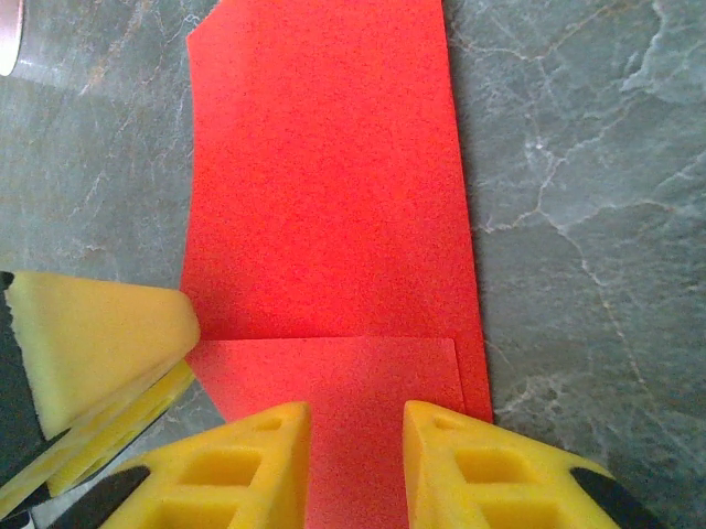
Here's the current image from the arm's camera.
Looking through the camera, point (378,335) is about 9.7 cm away.
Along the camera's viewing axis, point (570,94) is 7.2 cm out.
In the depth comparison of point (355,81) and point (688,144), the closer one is point (688,144).
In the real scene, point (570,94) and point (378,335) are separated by 6.0 cm, point to point.
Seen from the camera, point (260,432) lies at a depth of 7.5 cm.
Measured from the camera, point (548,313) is 7.6 cm away.
